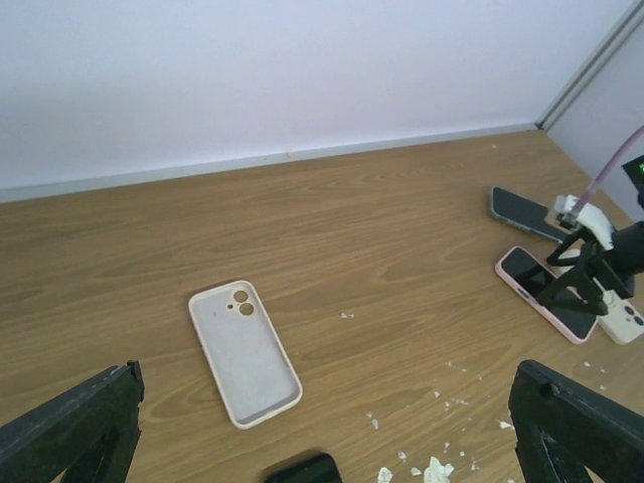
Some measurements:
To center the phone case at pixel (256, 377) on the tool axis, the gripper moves 6.7 cm to the left and 22.4 cm down.
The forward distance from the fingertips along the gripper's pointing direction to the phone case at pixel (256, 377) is 23.5 cm.
